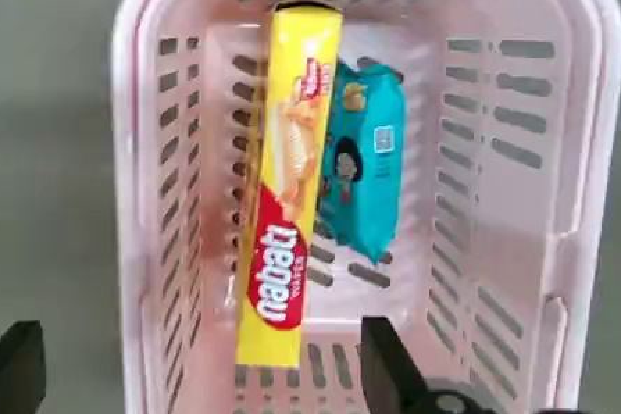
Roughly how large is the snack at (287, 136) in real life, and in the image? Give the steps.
True size ~ 19.8 cm
Edges: (259, 364), (304, 2)
Size in pixels = sqrt((304 - 259)**2 + (364 - 2)**2) = 365 px
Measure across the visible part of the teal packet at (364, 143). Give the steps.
True size ~ 11.2 cm
Edges: (354, 247), (372, 66)
Size in pixels = sqrt((372 - 354)**2 + (247 - 66)**2) = 182 px
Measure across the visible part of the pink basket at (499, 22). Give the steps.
True size ~ 19.7 cm
Edges: (117, 196), (603, 196)
Size in pixels = 603 - 117 = 486 px
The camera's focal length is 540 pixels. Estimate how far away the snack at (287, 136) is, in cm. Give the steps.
Depth = focal length * true size / size in pixels = 540 * 19.8 / 365 = 29.3 cm
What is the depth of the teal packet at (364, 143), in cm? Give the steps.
Depth = focal length * true size / size in pixels = 540 * 11.2 / 182 = 33.2 cm
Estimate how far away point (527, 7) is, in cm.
23.4
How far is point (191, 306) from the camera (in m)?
0.334
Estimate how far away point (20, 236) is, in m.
0.386
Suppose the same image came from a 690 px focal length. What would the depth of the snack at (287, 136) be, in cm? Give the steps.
Depth = focal length * true size / size in pixels = 690 * 19.8 / 365 = 37.4 cm
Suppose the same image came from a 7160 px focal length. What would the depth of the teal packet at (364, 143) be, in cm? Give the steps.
Depth = focal length * true size / size in pixels = 7160 * 11.2 / 182 = 440.6 cm
